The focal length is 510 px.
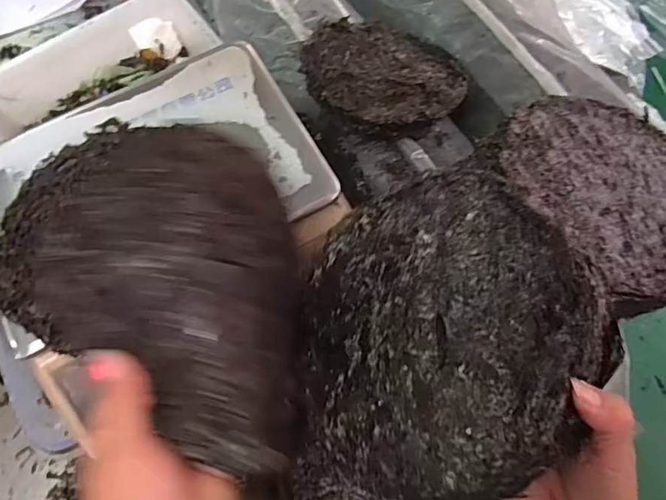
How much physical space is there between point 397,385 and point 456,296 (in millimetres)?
68

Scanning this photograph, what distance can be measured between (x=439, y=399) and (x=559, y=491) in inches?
3.59

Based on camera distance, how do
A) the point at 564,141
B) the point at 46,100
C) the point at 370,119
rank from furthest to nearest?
1. the point at 46,100
2. the point at 370,119
3. the point at 564,141

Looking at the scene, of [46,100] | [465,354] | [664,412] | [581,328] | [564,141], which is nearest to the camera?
[581,328]

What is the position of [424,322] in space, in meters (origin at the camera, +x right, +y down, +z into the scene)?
(0.059, 0.046, 0.334)

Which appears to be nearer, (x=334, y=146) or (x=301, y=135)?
(x=301, y=135)

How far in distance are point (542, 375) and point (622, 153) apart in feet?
1.001

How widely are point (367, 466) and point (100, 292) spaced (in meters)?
0.189

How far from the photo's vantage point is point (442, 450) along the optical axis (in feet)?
0.980

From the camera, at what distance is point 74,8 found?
922mm

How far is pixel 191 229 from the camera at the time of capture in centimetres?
29.0

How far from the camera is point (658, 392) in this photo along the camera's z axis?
51.91 inches

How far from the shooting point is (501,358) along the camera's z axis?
0.303 metres

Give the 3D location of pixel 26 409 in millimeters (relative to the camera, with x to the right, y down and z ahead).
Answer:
(-318, 164, 533)

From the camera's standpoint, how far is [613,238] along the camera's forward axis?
44.3 cm

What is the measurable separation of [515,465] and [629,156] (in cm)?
34.4

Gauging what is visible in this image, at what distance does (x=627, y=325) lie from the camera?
1.373 meters

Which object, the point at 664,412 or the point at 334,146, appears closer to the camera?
the point at 334,146

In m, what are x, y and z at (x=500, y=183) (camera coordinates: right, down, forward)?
(0.110, -0.045, 0.338)

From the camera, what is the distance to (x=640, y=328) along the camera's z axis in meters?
1.350

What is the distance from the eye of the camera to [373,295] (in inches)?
14.32

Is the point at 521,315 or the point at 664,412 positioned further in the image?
the point at 664,412

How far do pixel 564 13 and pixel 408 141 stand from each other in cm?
143.9
